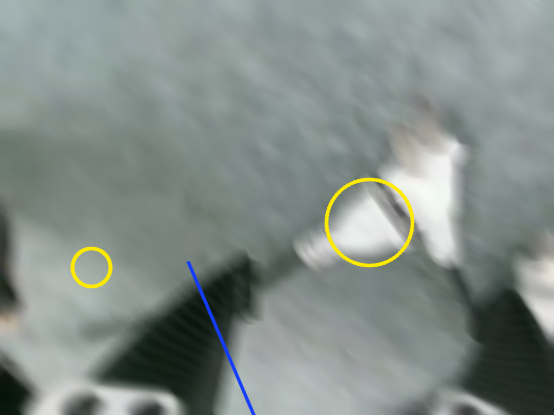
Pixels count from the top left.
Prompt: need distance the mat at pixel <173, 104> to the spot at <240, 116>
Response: Around 0.025 m.

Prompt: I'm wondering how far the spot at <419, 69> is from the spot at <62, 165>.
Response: Around 0.143 m.

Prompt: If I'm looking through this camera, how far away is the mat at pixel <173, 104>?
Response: Around 0.145 m.

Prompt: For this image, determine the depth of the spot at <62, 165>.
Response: Around 0.161 m.

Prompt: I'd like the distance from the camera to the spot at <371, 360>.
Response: Around 0.182 m.

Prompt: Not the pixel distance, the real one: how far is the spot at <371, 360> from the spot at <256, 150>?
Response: Around 0.111 m.

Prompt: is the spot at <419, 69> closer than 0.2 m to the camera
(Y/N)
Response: Y.

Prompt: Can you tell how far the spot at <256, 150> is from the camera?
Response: Around 0.149 m.

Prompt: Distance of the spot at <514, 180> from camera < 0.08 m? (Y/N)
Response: N.

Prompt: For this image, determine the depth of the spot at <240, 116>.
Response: Around 0.144 m.

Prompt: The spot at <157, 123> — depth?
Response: Around 0.149 m.

